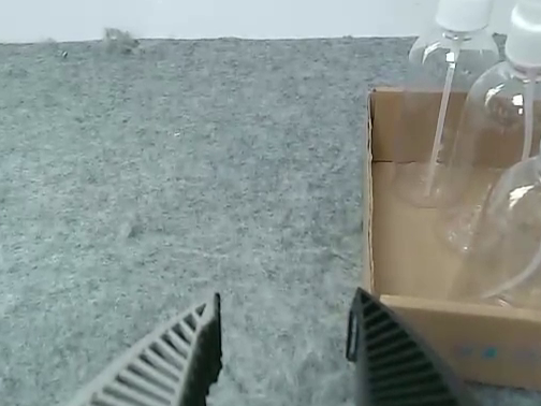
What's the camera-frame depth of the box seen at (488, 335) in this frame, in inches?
approximately 8.5 inches
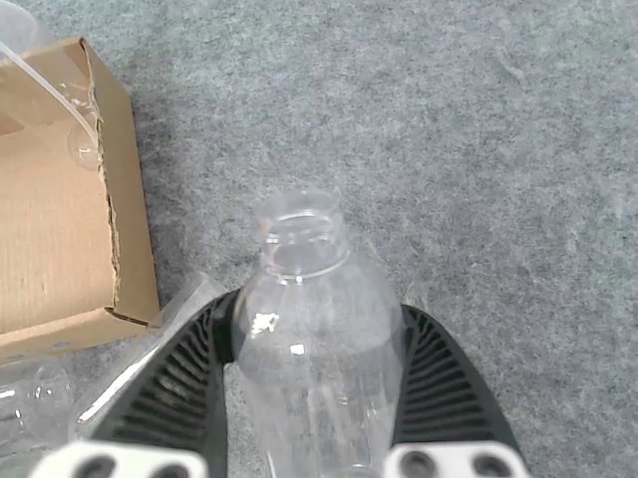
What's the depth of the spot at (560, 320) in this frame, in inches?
approximately 9.1 inches
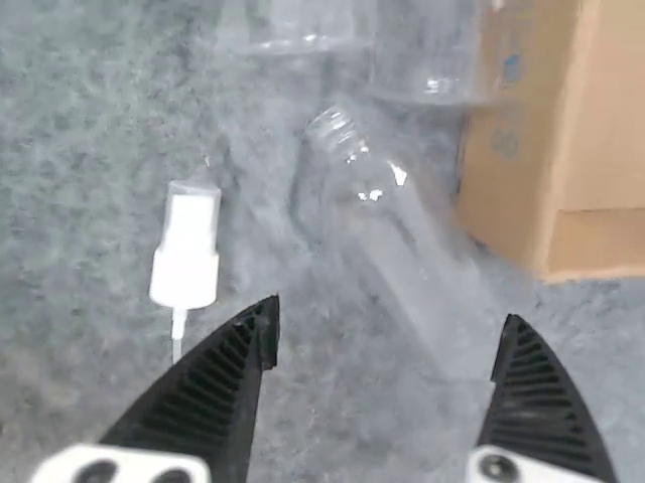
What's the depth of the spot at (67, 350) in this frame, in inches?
approximately 7.2 inches
